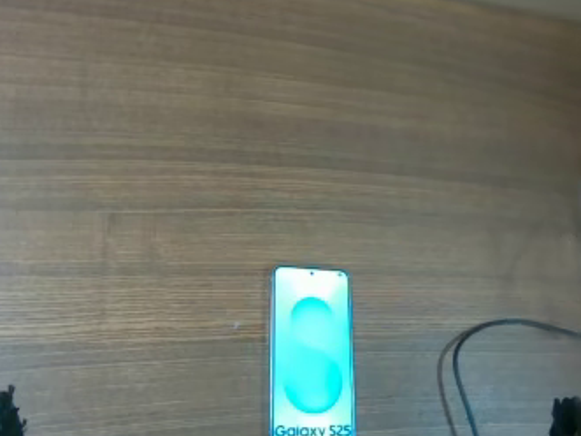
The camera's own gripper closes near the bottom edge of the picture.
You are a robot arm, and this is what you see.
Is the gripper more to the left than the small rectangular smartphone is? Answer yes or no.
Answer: Yes
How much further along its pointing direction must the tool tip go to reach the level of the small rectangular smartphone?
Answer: ~32.9cm
